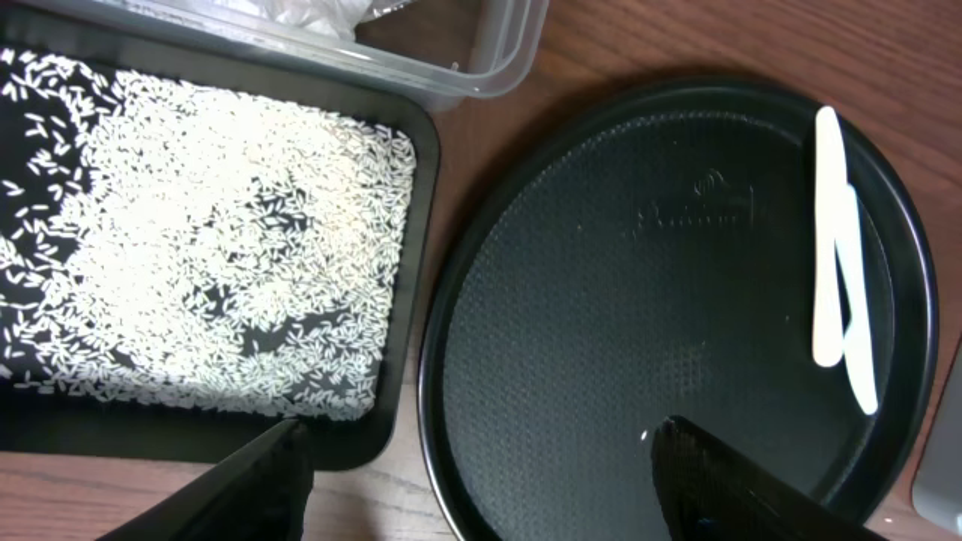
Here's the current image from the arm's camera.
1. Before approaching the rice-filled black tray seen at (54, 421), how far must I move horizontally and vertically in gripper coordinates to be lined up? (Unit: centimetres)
Left: 21 centimetres; down: 10 centimetres
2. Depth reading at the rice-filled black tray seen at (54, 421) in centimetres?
24 centimetres
